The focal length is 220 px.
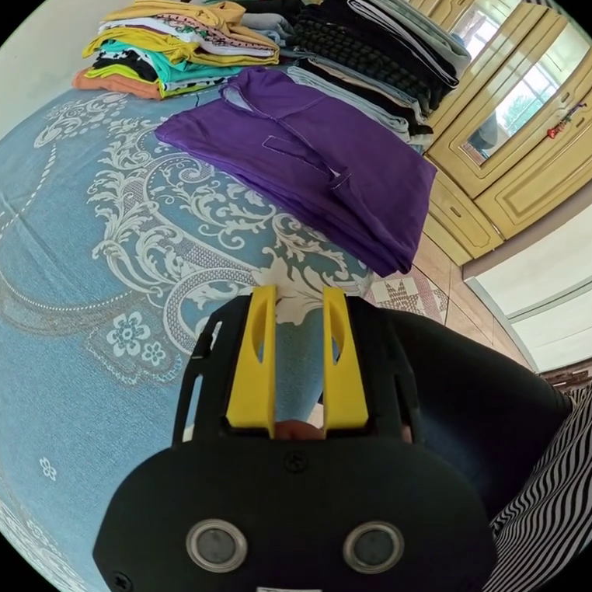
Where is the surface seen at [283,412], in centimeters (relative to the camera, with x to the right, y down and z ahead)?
(-0.8, 7.2, 12.3)

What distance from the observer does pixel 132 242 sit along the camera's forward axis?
0.460 ft

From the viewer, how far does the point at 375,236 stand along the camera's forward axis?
174 mm

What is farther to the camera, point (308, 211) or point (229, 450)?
point (308, 211)

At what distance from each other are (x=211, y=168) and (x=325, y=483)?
244mm

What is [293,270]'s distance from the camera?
0.520ft

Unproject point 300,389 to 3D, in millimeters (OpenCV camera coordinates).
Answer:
(3, 58, 129)

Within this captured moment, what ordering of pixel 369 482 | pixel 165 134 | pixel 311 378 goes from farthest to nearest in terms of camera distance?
pixel 165 134
pixel 311 378
pixel 369 482

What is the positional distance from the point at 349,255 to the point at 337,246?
0.039 ft

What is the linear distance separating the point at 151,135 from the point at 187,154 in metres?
0.075

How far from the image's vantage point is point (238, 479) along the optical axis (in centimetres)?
4.2

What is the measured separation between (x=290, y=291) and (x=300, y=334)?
1.20 inches

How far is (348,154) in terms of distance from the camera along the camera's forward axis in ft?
0.723

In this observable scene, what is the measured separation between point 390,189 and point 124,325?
27.8 cm

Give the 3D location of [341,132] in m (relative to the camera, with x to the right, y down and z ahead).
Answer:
(0.061, -0.220, 0.243)

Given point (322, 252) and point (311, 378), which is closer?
point (311, 378)

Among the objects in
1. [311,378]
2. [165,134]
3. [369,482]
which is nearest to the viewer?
[369,482]

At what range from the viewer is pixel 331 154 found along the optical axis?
211mm

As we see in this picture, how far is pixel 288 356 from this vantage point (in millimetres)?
134

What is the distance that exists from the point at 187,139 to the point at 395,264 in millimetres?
238

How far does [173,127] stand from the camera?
0.177 meters

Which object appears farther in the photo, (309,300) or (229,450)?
(309,300)

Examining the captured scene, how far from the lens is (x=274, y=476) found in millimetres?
43
